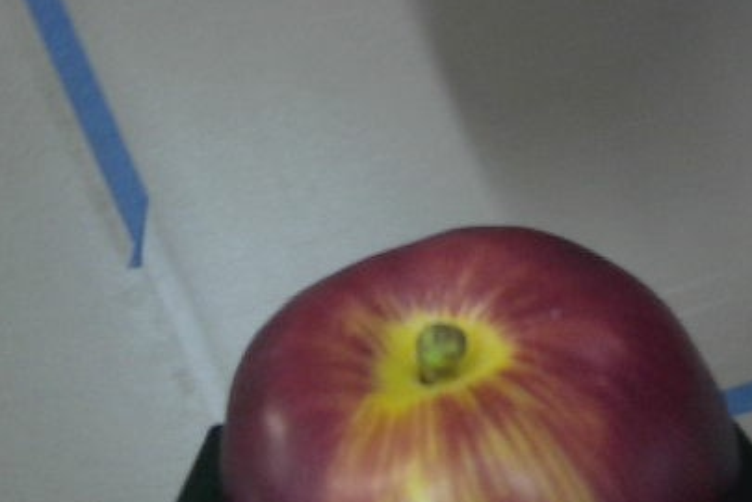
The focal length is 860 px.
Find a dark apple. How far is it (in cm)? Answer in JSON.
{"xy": [472, 411], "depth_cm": 11.8}
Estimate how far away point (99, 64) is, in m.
0.24
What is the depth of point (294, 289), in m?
0.26
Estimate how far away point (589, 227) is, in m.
0.25
